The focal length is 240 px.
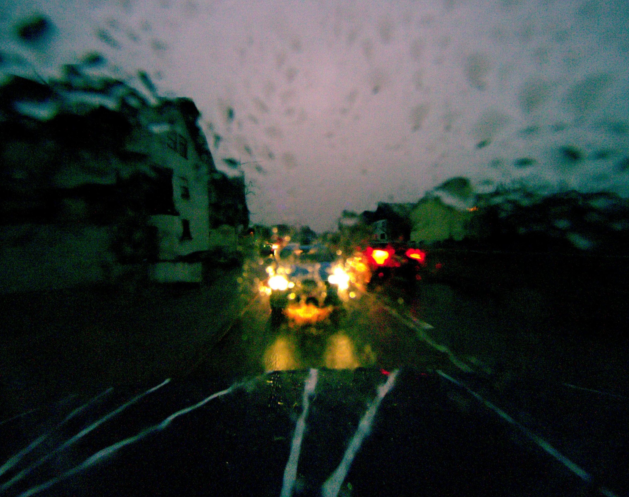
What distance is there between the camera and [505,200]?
96.6ft

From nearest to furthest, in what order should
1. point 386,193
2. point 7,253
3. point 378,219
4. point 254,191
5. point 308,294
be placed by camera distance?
point 308,294
point 7,253
point 254,191
point 386,193
point 378,219

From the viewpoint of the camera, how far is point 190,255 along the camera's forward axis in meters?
17.3

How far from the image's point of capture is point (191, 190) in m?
17.5

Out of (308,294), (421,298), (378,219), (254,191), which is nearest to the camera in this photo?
(308,294)

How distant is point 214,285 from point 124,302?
3233mm

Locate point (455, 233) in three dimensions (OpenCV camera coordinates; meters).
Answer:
(21.26, -2.26, 36.60)

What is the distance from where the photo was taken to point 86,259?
7916mm

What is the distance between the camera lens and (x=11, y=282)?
772 cm

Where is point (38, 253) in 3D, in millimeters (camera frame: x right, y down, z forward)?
(-8759, 155, 7769)

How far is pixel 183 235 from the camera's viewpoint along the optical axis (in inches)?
650

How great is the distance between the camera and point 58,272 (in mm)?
7840

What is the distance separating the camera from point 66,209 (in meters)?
8.18

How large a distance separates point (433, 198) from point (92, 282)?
140 ft

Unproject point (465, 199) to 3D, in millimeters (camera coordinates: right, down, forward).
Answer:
(22740, -7420, 36705)

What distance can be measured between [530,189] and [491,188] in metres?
4.83

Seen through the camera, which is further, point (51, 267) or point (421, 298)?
point (51, 267)

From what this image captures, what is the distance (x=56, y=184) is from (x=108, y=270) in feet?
20.9

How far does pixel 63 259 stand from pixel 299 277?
8.05m

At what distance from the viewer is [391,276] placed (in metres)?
7.58

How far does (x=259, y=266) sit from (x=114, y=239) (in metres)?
10.8

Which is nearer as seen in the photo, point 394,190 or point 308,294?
point 308,294

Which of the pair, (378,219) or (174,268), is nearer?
(174,268)
